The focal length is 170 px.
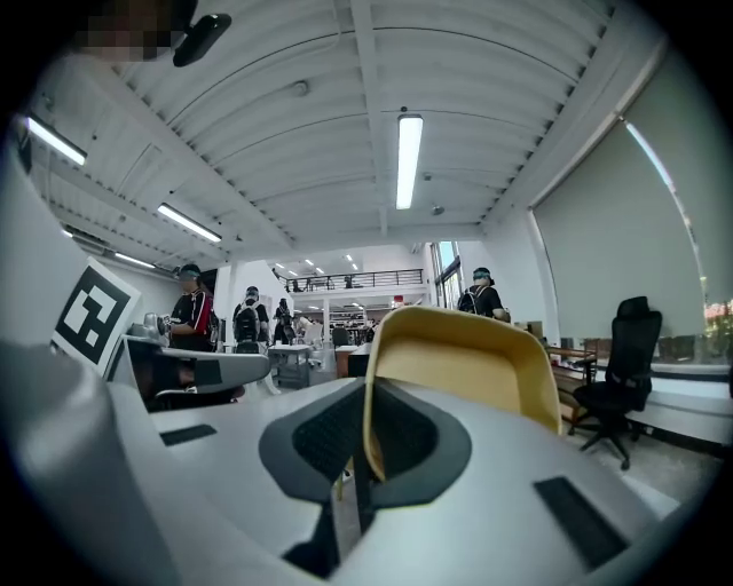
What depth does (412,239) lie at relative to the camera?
296.1 centimetres

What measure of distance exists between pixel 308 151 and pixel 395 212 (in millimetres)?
1561

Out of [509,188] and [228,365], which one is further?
[509,188]

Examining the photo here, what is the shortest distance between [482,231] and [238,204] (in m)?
3.989

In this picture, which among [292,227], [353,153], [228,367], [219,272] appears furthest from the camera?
[219,272]

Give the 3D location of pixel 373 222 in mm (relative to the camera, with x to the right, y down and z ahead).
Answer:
(88, -1191, 2855)

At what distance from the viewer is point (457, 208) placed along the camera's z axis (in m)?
2.466

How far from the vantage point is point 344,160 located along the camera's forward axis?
1.616 metres

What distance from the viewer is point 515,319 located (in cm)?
209.1

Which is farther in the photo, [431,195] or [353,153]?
[431,195]

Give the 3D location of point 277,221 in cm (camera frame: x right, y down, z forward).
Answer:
(-151.2, -116.6, 256.0)

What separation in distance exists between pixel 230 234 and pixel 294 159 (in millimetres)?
2182

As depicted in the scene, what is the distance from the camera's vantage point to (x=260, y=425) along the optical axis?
6.2 cm

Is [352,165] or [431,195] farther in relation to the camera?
[431,195]

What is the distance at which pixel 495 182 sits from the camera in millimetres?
1807

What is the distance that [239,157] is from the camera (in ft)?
4.299

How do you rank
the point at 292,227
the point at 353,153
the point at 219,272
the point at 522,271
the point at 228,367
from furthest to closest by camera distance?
the point at 219,272, the point at 292,227, the point at 522,271, the point at 353,153, the point at 228,367

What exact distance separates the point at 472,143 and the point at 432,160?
1.584 feet

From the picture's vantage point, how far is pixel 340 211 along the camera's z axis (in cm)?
250.5

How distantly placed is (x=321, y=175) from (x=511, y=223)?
105.64 inches

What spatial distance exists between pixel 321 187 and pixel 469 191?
203.8 centimetres

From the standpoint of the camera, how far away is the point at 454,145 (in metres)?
1.388

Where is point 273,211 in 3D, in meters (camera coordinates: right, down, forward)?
(-1.460, -1.230, 2.302)
